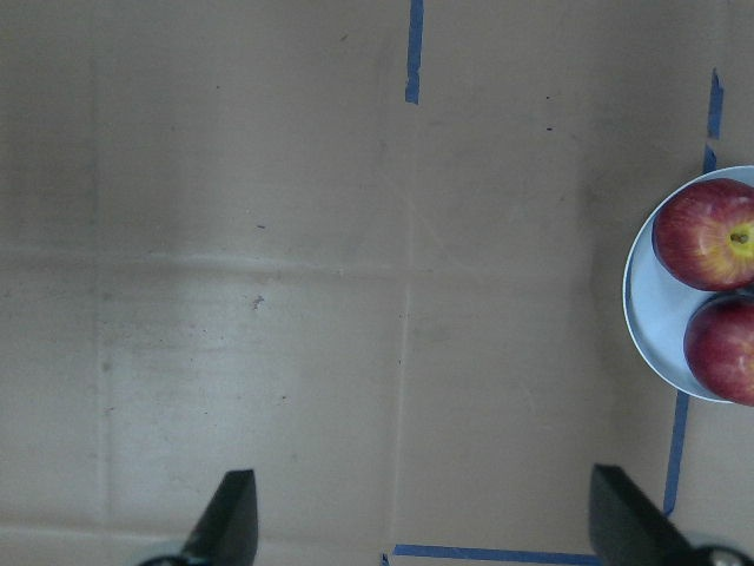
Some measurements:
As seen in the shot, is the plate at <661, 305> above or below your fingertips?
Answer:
above
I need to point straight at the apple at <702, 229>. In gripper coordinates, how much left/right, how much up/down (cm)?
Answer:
right: 20.1 cm; up: 7.3 cm
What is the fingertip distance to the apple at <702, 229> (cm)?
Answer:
around 30.3 cm
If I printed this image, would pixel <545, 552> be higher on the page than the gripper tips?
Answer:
no
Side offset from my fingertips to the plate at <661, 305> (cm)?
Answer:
right: 20.8 cm
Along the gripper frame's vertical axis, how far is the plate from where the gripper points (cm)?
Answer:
up: 1.3 cm
